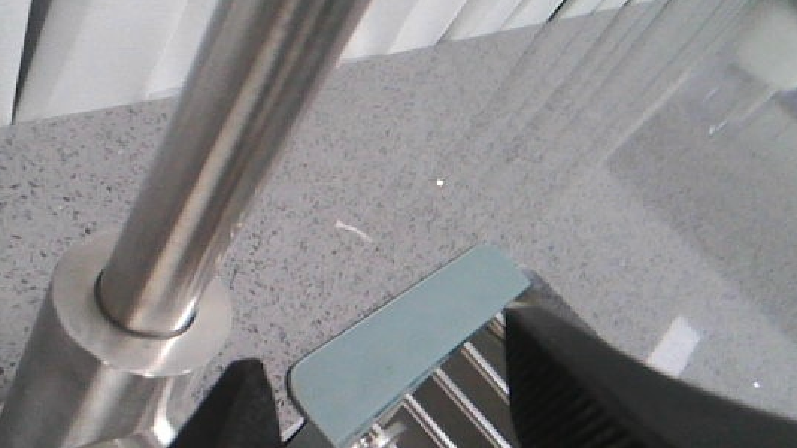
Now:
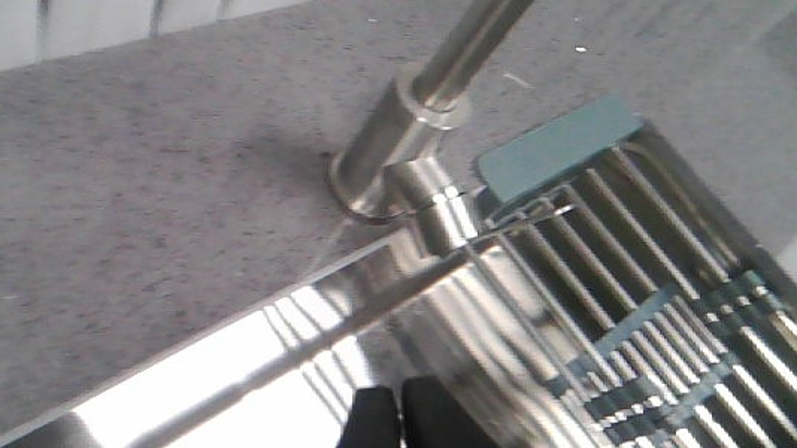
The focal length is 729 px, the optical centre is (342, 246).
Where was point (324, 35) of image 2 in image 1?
[20, 177]
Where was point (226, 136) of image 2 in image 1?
out of view
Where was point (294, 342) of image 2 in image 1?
out of view
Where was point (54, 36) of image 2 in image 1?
out of view
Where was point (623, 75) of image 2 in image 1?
[497, 214]
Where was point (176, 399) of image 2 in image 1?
out of view
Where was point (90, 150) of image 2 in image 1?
out of view
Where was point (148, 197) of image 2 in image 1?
out of view
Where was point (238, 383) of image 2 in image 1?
out of view
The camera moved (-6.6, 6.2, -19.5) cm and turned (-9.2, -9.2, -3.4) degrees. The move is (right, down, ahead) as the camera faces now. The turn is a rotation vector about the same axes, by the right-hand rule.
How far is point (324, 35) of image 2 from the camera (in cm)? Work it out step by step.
Match in image 1: (20, 177)
Lens distortion: small
Without the rotation = (20, 177) rotated by (9.2, 9.2, 3.4) degrees = (152, 48)
Parallax in x = 152 − 324 = -172 px
Pixels from centre = 152 − 342 = -190 px
Depth = (focal length × move right − pixels from centre × move ahead) ÷ parallax = (729 × (-6.6) − (-190) × (-19.5)) ÷ (-172) = (-4811.4 − 3705) ÷ (-172) = -8516.4 ÷ (-172) = 49.5 cm
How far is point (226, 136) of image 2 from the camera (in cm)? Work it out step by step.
Match in image 1: out of view, so can't triangulate
Depth ≈ 42.8 cm
